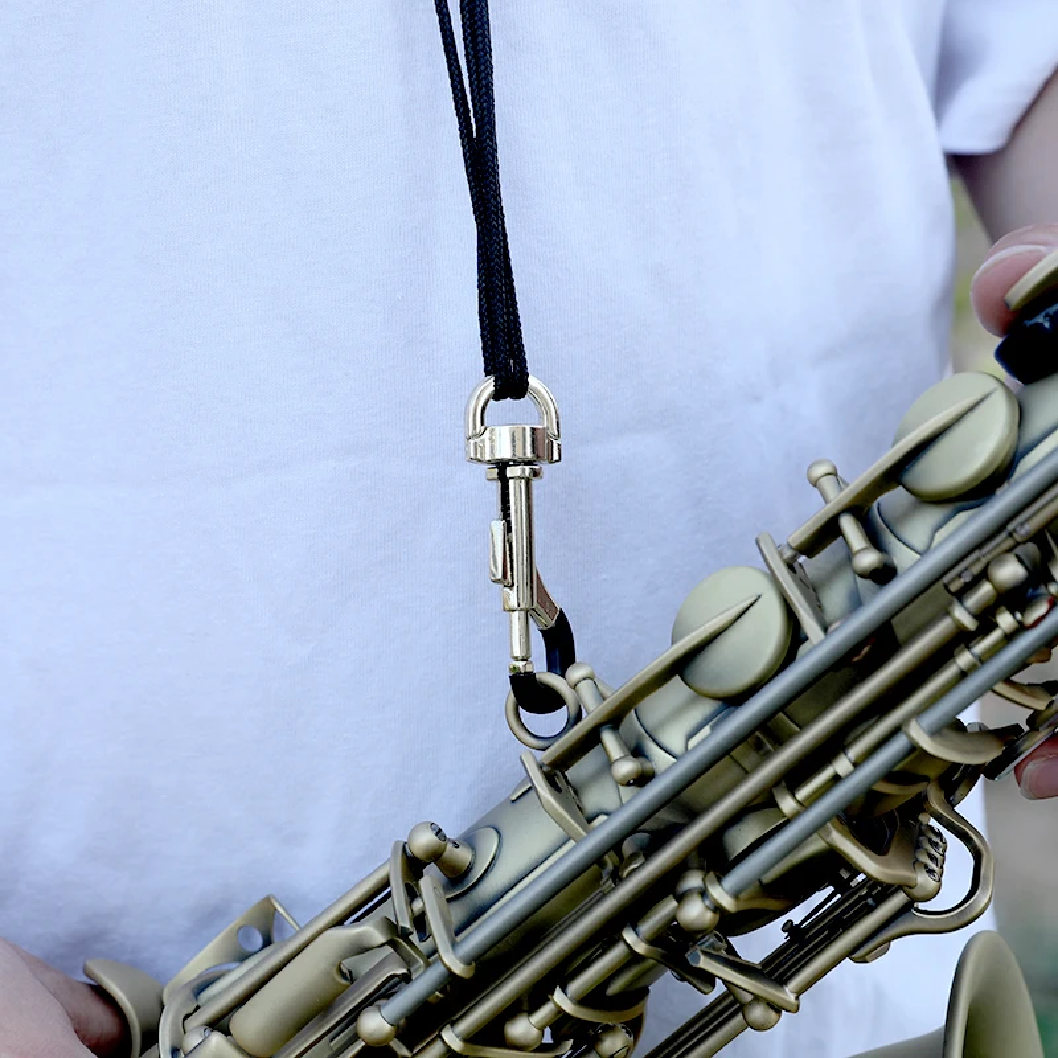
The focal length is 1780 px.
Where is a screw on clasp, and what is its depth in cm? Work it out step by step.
Location: (519, 538)
Edges: (492, 377), (540, 710)
Apparent span = sqrt((540 - 492)**2 + (710 - 377)**2) = 336 px
Physical span ~ 7.0 cm
Depth = focal length * physical span / apparent span = 1780 * 7.0 / 336 = 37.1 cm
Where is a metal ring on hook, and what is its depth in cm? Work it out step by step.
Location: (512, 434)
Edges: (464, 423), (558, 433)
Apparent span = sqrt((558 - 464)**2 + (433 - 423)**2) = 95 px
Physical span ~ 1.9 cm
Depth = focal length * physical span / apparent span = 1780 * 1.9 / 95 = 35.6 cm
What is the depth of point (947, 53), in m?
0.456
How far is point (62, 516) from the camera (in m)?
0.395
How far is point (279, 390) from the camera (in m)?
0.393
